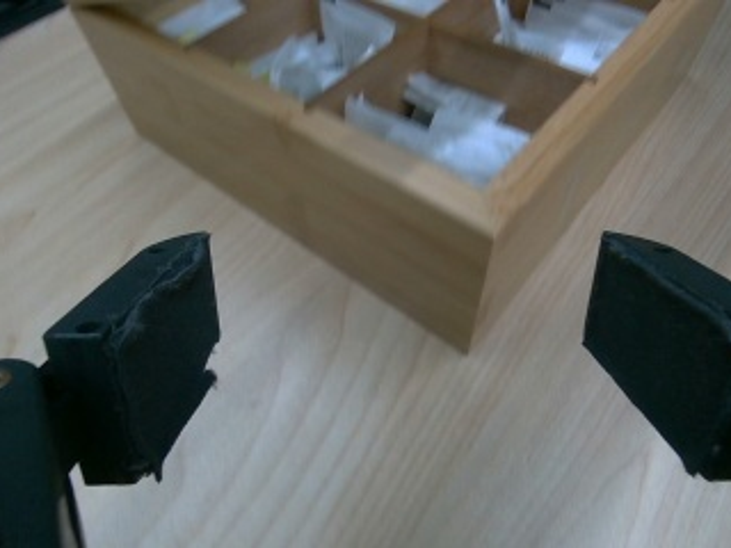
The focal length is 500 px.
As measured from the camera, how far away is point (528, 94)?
190mm

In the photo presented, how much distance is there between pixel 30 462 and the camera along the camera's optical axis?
54 mm

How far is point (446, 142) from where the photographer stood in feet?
0.53

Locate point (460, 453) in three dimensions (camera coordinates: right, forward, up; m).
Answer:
(0.033, 0.174, -0.063)

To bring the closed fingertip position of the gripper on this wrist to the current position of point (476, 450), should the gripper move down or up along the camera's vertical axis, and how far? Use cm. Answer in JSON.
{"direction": "down", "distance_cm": 6.0}

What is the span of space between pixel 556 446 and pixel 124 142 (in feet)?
0.89

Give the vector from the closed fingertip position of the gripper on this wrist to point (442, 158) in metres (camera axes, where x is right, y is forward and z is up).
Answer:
(0.013, 0.045, 0.038)

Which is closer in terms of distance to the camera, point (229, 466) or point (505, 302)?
point (229, 466)

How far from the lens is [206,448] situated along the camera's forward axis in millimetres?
181

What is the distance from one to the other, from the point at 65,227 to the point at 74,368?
0.21m

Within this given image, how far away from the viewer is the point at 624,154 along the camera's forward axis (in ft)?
0.83

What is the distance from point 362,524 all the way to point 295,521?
2.2 centimetres

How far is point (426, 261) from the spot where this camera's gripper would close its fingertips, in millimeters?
56

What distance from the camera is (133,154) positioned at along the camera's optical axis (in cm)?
27.9

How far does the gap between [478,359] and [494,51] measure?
119 mm

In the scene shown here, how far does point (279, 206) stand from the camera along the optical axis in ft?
0.72

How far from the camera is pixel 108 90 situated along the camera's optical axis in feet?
1.04

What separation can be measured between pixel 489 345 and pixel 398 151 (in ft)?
0.29

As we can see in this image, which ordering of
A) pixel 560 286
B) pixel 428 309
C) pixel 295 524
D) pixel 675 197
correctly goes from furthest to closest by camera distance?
pixel 675 197 → pixel 560 286 → pixel 428 309 → pixel 295 524

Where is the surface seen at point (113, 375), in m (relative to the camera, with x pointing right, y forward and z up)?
(-0.035, 0.070, -0.014)

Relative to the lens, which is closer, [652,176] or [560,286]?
[560,286]

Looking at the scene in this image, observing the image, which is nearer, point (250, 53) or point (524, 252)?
point (524, 252)

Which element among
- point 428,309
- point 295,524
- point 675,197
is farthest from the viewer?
point 675,197

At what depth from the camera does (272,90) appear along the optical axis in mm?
178

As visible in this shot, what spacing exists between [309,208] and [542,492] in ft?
0.44

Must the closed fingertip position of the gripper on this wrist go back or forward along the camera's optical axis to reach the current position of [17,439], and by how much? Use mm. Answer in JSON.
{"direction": "back", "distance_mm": 54}

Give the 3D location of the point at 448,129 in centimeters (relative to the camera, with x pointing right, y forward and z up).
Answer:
(3.2, 19.1, 5.6)
